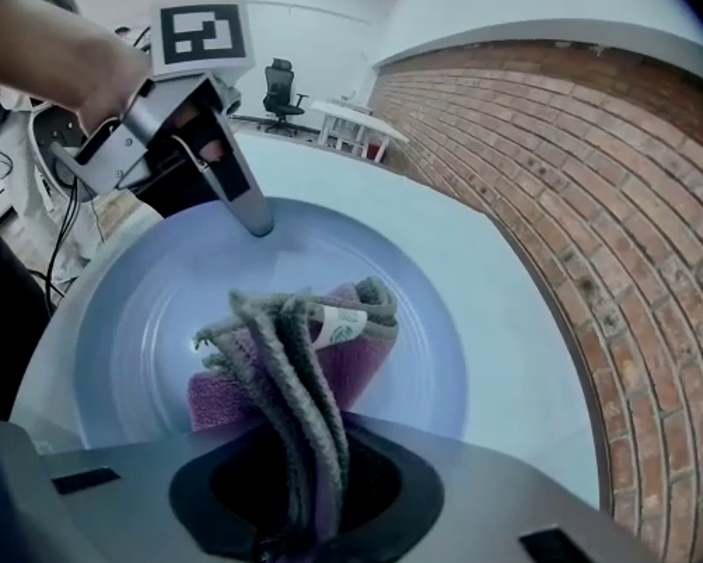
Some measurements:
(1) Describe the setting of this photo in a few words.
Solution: Indoor room with a brick wall
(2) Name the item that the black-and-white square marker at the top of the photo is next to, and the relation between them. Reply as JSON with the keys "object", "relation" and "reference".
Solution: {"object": "black-and-white square marker", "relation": "next to", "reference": "metal gripper device"}
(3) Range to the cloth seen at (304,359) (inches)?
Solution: It's 3.2 inches away.
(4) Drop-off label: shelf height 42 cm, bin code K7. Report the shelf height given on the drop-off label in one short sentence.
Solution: The shelf height on the label is 42 cm.
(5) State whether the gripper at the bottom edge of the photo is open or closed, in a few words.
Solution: Closed, holding fabric
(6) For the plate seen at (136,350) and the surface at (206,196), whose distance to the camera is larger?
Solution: I'd go with the surface at (206,196).
